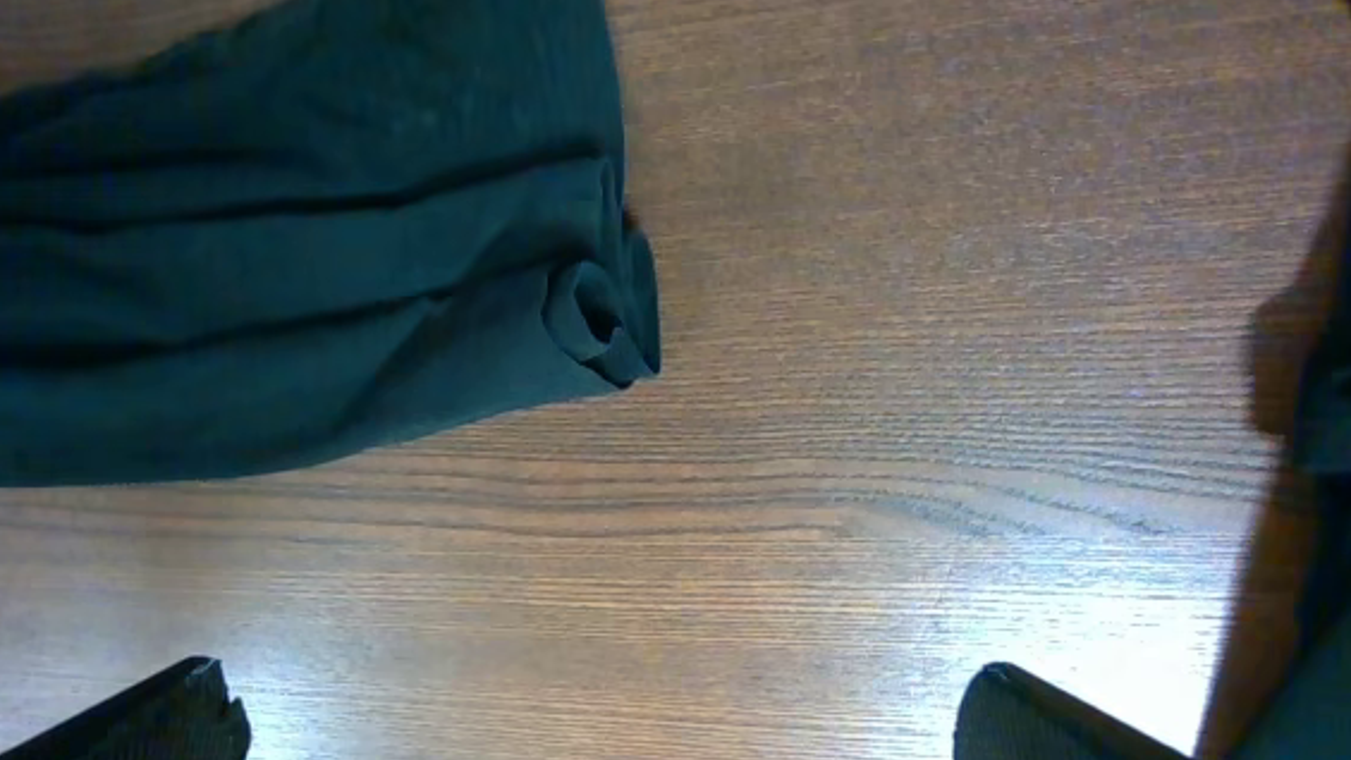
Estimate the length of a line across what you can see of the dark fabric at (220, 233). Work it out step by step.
Real size ≈ 16.2 cm
Endpoints: (185, 46), (265, 469)
Size in pixels = sqrt((265 - 185)^2 + (469 - 46)^2) = 430 px
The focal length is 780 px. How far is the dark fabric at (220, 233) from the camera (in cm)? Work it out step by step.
Depth = focal length * real size / size in pixels = 780 * 16.2 / 430 = 29.4 cm
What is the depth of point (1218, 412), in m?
0.235
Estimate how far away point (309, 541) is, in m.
0.312
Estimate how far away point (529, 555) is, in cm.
29.2
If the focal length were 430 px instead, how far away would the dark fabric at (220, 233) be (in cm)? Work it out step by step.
Depth = focal length * real size / size in pixels = 430 * 16.2 / 430 = 16.2 cm
